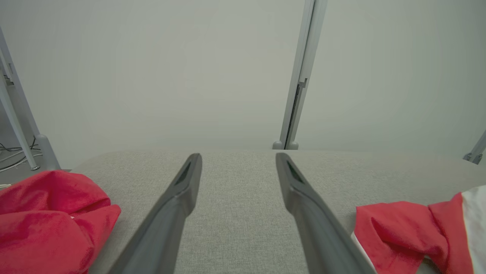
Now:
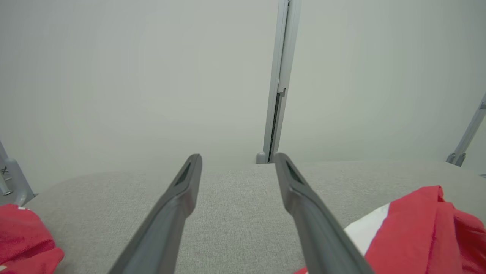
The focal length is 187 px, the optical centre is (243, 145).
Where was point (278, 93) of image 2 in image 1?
[299, 83]
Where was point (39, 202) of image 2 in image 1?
[83, 171]
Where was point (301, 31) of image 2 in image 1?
[327, 22]
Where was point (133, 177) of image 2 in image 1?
[166, 154]
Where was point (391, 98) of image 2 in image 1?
[411, 93]
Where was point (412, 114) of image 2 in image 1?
[431, 111]
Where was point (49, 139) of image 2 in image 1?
[79, 118]
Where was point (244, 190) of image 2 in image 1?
[270, 169]
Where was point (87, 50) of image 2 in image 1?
[119, 34]
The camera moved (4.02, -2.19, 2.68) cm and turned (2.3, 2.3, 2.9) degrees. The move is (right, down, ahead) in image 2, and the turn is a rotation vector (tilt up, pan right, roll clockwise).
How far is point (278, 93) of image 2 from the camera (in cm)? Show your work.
In image 1: (299, 83)
Lens distortion: small
Without the rotation = (299, 83) rotated by (-2.3, -2.3, -2.9) degrees = (287, 89)
Parallax in x = 287 - 278 = 9 px, too small to triangulate
Estimated depth: about 70.3 cm
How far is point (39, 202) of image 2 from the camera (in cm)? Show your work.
In image 1: (83, 171)
Lens distortion: too large to triangulate
Estimated depth: about 31.3 cm
